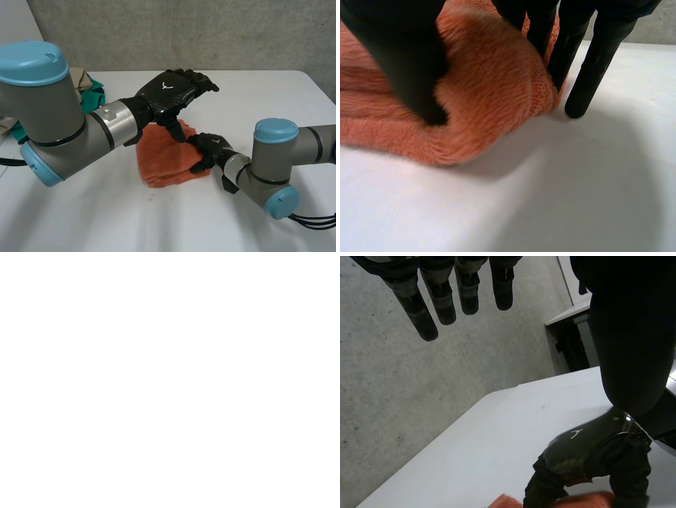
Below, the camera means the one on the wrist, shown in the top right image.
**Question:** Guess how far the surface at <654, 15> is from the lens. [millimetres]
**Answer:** roughly 489 mm

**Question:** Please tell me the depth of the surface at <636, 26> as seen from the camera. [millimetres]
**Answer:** roughly 519 mm

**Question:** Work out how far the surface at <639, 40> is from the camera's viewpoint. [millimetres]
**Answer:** roughly 525 mm

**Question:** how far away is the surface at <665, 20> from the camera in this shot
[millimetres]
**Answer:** roughly 481 mm

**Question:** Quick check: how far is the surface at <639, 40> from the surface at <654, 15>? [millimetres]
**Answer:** roughly 59 mm

